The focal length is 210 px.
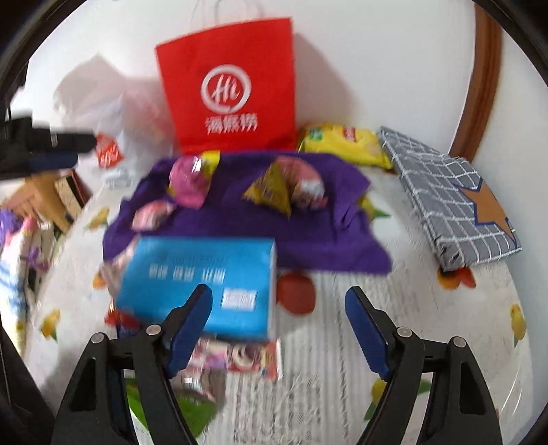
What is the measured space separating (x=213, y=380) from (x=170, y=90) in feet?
1.382

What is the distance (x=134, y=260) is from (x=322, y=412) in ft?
0.765

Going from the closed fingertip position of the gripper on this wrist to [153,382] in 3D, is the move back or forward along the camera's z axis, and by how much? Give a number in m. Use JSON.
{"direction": "back", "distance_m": 0.085}

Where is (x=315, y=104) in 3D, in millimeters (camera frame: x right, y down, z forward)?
(79, -276, 386)

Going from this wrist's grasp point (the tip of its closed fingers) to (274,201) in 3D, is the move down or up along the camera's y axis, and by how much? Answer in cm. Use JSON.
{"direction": "up", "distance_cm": 7.9}

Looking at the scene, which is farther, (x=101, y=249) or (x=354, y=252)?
(x=101, y=249)

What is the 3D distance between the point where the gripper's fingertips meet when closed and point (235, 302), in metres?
0.045

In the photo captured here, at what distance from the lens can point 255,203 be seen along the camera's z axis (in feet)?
0.995

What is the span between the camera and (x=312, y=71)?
12.90 inches

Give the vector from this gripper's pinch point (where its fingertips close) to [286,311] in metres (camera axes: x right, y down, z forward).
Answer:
(0.007, 0.043, 0.076)

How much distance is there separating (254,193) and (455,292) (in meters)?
0.309

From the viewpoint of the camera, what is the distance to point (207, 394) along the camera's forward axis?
137mm

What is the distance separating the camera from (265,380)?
159 millimetres

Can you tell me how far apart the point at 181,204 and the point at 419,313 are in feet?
1.195

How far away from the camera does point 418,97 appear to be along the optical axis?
331 millimetres

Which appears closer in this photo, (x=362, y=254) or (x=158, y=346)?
(x=158, y=346)

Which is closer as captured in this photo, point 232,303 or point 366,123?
point 232,303

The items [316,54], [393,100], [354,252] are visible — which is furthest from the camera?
[393,100]

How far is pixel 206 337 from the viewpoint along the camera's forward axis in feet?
0.522

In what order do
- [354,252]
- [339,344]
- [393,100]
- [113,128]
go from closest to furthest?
1. [339,344]
2. [354,252]
3. [113,128]
4. [393,100]

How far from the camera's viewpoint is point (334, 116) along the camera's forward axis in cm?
40.4

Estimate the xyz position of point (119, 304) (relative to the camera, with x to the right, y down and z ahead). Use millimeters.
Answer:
(-152, 68, 151)

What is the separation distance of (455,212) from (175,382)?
1.437ft

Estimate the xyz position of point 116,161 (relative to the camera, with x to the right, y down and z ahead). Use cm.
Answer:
(-33.8, -15.0, 32.6)

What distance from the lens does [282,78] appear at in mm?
258

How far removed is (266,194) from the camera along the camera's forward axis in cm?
27.8

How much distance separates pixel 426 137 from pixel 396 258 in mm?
405
